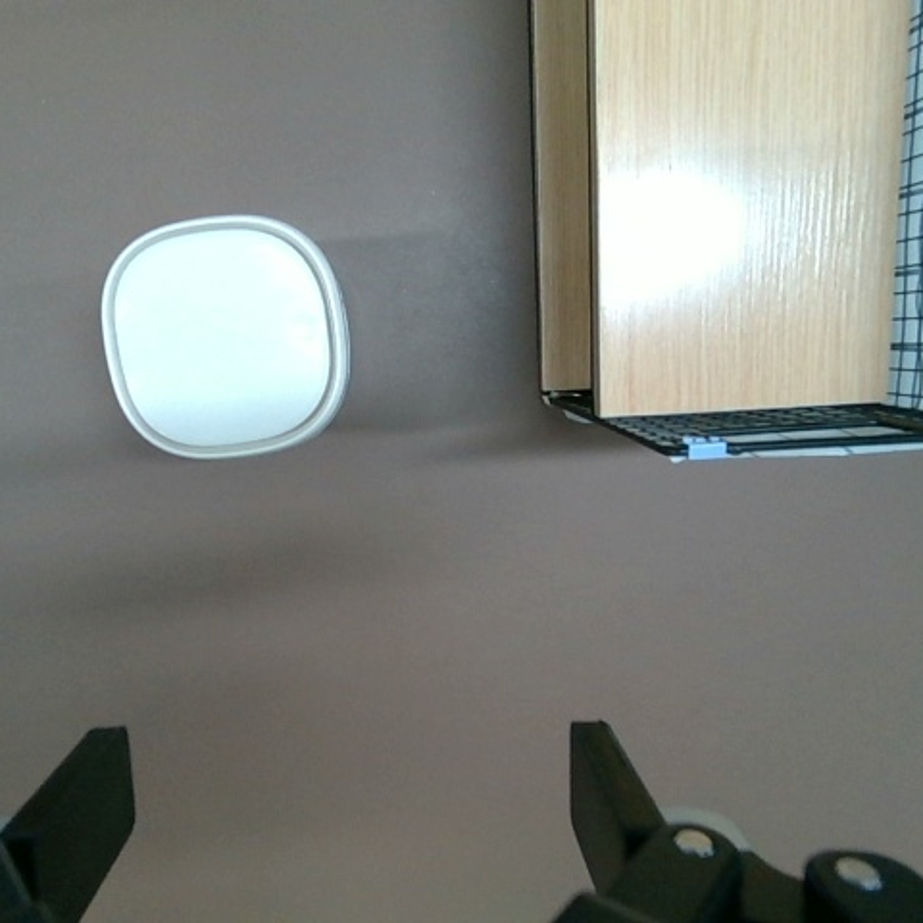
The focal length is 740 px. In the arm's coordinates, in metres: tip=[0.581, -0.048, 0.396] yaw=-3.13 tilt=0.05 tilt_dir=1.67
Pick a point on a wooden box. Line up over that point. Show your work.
Wooden box: pixel (723, 214)
Spot straight below the gripper: (391, 441)
Offset right in the picture ≈ 0.173 m
Offset up in the picture ≈ 0.137 m
Picture right, in the arm's axes = (cos(yaw), sin(yaw)) = (cos(-3.13), sin(-3.13)) = (-1.000, -0.012)
Picture up, in the arm's axes = (-sin(yaw), cos(yaw)) = (0.012, -1.000)
Move = offset right × picture right + offset up × picture up = 0.173 × (-1.000, -0.012) + 0.137 × (0.012, -1.000) = (-0.171, -0.139) m
Target = tip + move = (0.581, -0.048) + (-0.171, -0.139) = (0.410, -0.187) m
Length of the move = √((-0.171)² + (-0.139)²) = 0.220 m
Lined up before the move (within 0.02 m)? 0.220 ≥ 0.02, so no
